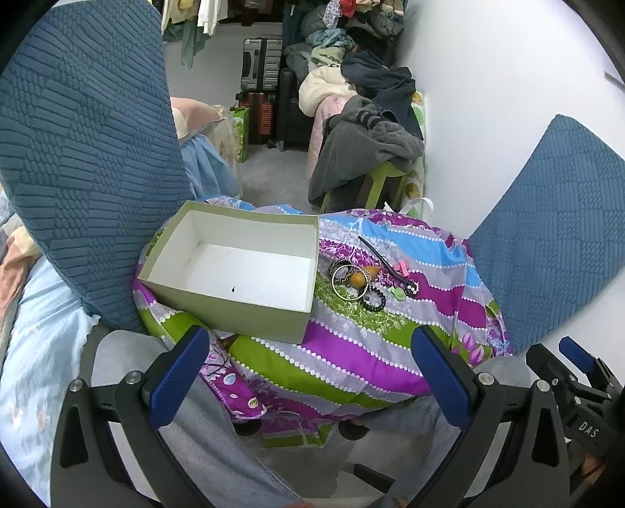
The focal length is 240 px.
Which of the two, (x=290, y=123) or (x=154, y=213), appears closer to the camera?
(x=154, y=213)

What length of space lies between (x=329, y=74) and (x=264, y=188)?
0.752 metres

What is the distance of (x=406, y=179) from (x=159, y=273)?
967 millimetres

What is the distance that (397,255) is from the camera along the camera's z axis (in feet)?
1.621

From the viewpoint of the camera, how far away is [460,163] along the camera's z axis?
0.689 meters

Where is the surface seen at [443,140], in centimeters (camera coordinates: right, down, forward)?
(54.1, -47.3, 77.8)

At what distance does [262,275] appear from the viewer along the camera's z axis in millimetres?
430

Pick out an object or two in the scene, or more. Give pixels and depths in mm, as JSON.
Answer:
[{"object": "box", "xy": [234, 270], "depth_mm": 429}]

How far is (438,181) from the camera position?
833mm

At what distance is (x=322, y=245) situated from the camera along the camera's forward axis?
49.4 centimetres

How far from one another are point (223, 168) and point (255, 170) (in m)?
0.839

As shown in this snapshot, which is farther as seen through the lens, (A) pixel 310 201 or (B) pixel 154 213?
(A) pixel 310 201

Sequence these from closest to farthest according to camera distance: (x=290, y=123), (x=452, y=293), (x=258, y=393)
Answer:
(x=258, y=393) → (x=452, y=293) → (x=290, y=123)

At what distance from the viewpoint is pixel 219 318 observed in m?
0.309

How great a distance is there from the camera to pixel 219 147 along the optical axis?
0.726m

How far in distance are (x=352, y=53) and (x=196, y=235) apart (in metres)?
1.135

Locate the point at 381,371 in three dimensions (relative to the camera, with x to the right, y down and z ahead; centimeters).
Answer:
(11.3, 18.0, 33.8)

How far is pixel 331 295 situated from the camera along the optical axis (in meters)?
0.418
